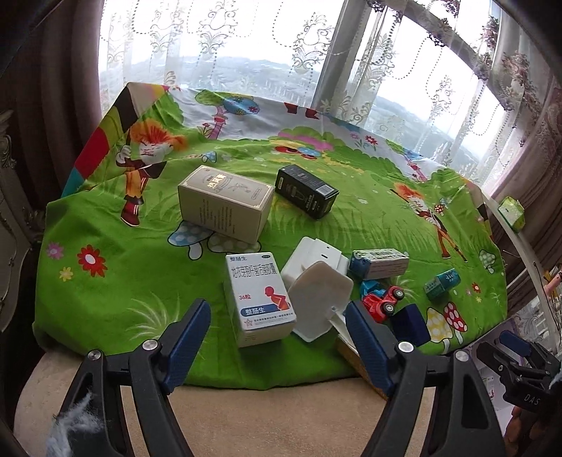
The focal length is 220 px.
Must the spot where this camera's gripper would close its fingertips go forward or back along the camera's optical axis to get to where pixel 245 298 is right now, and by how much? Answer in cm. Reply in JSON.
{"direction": "forward", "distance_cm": 2.0}

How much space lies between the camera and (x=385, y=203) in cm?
39.0

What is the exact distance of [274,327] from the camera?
0.142 meters

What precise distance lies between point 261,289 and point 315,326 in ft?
0.197

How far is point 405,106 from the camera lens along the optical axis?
510 millimetres

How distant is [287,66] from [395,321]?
2.104 feet

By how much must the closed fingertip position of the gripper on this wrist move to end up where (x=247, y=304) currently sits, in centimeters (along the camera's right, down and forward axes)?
(-2.1, 0.8, 1.7)

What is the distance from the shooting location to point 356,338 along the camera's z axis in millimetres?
94

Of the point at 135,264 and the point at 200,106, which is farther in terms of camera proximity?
the point at 200,106

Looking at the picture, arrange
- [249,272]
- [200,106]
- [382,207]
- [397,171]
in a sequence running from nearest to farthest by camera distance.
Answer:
[249,272], [382,207], [200,106], [397,171]

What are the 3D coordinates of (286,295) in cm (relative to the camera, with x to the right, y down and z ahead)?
(0.7, 3.9, 16.0)

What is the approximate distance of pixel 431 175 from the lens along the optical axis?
1.685 ft

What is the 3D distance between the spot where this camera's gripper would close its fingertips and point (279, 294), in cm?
3.0

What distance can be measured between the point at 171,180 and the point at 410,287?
0.371 metres

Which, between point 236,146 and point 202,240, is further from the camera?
point 236,146

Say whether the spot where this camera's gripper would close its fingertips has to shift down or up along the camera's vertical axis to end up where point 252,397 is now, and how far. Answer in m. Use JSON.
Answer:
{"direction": "down", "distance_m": 0.081}

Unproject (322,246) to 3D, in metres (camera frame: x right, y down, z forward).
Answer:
(0.051, 0.004, 0.240)

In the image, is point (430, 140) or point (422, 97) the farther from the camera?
point (430, 140)

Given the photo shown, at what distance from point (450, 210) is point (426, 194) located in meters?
0.090

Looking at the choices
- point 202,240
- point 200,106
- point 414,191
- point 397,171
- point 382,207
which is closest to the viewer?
point 202,240

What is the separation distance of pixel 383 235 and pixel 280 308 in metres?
0.236

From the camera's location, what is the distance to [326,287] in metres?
0.172

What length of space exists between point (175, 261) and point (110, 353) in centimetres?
11.1

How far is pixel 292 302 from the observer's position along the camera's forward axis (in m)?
0.182

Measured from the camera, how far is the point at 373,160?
21.19 inches

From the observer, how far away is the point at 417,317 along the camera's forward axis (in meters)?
0.188

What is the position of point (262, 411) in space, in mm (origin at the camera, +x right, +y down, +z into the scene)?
(-10, 118, 118)
